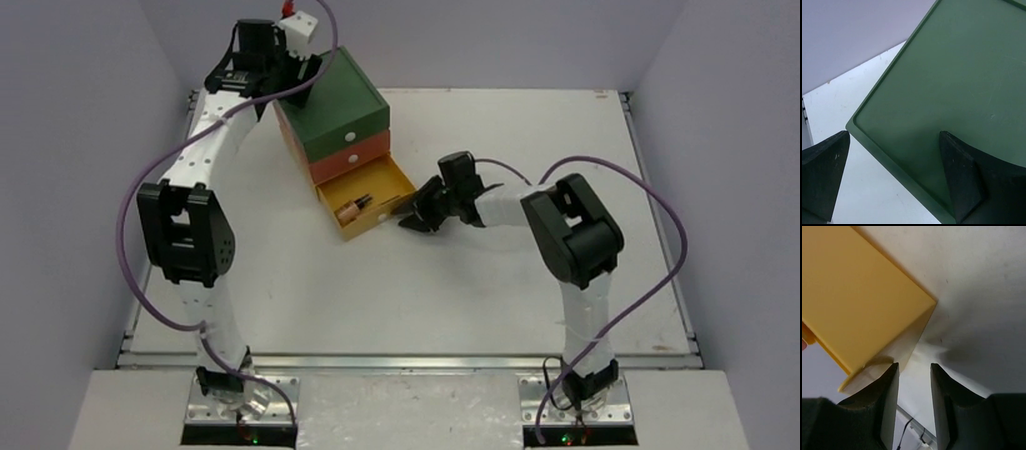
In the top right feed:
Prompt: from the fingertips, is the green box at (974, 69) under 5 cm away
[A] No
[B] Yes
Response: A

